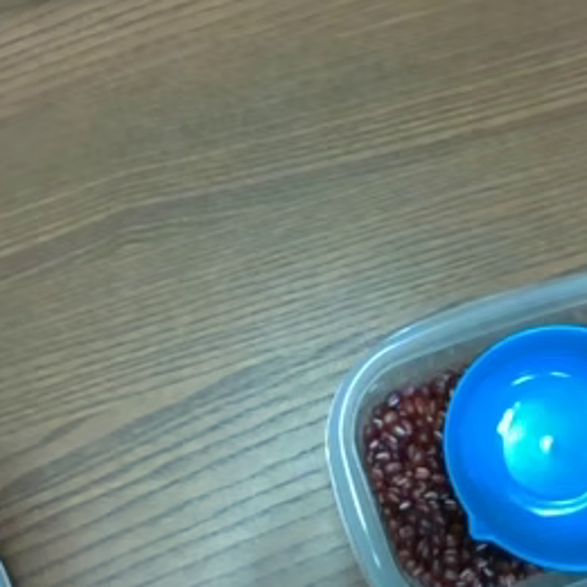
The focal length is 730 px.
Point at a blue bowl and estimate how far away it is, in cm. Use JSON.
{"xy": [570, 445], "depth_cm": 29.0}
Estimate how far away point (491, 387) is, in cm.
28.7
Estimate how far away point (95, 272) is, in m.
0.379
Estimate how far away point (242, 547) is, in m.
0.331
